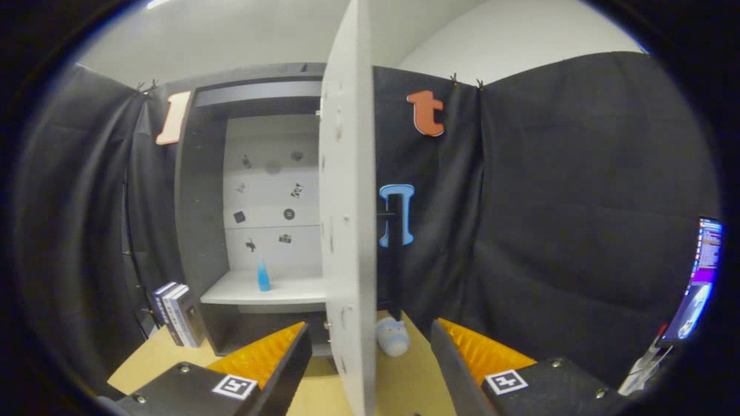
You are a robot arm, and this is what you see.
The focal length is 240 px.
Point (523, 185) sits 0.881 m from the camera.
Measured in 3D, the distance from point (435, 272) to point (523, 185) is 0.608 m.
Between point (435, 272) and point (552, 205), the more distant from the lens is point (435, 272).
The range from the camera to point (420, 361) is 0.613 m.
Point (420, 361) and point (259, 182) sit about 0.872 m from each other.
